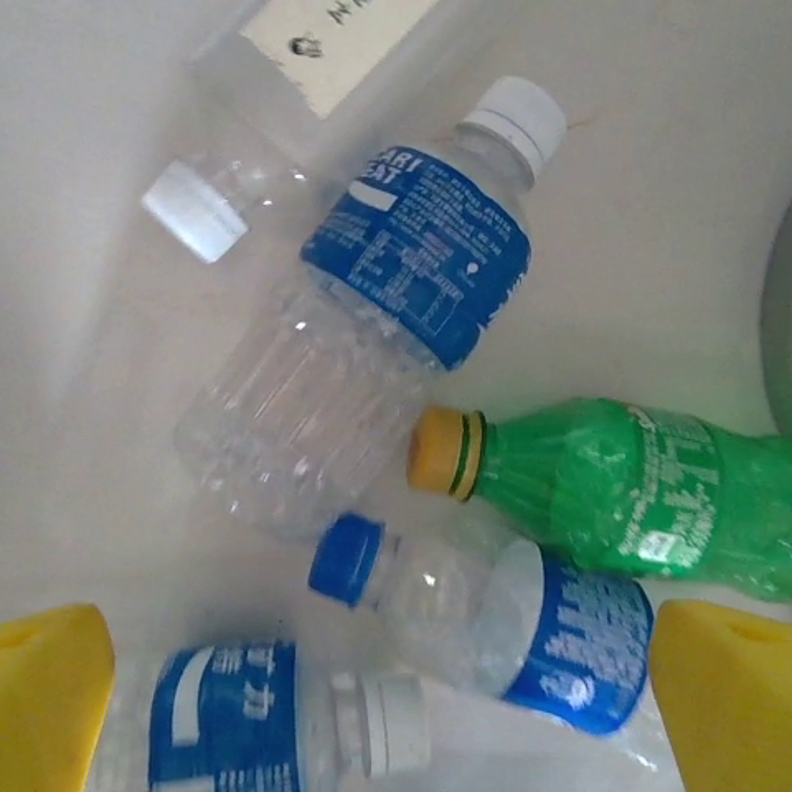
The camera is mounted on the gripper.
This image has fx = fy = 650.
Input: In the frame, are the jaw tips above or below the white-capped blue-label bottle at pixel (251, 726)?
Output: above
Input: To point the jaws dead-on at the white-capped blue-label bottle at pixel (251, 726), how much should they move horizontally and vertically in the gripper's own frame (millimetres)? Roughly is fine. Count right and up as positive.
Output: -38, -106
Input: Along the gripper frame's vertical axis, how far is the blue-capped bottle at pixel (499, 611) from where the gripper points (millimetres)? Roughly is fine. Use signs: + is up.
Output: -85
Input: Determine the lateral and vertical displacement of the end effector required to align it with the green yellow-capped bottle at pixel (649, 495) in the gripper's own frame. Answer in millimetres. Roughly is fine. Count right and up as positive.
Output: +87, -46
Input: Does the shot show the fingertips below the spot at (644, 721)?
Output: no
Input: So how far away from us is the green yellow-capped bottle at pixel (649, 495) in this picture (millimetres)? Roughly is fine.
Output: 205
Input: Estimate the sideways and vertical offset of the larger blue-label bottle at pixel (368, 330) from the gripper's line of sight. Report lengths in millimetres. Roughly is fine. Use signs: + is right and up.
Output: -2, +4
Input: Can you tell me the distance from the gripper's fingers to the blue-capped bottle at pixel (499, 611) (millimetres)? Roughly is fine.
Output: 132
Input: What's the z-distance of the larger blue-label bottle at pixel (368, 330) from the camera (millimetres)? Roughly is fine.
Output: 198
